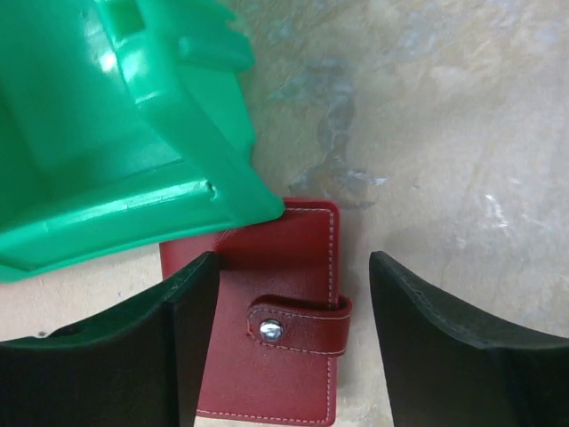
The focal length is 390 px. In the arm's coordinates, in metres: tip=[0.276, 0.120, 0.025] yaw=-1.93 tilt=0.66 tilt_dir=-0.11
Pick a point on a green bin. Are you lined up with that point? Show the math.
Green bin: at (84, 133)
Where the gripper would land if lowered straight down: (293, 259)
Error right in the picture ≈ -0.094 m
Error up in the picture ≈ 0.047 m
Picture right, in the arm's axes = (cos(yaw), sin(yaw)) = (cos(-1.93), sin(-1.93)) = (-0.352, -0.936)
Picture up, in the arm's axes = (-sin(yaw), cos(yaw)) = (0.936, -0.352)
Move = error right × picture right + error up × picture up = -0.094 × (-0.352, -0.936) + 0.047 × (0.936, -0.352) = (0.077, 0.071) m
Goal = tip + move = (0.276, 0.120) + (0.077, 0.071) = (0.353, 0.191) m
Length of the move = √(0.077² + 0.071²) = 0.105 m
Lined up (within 0.02 m)? 0.105 ≥ 0.02, so no
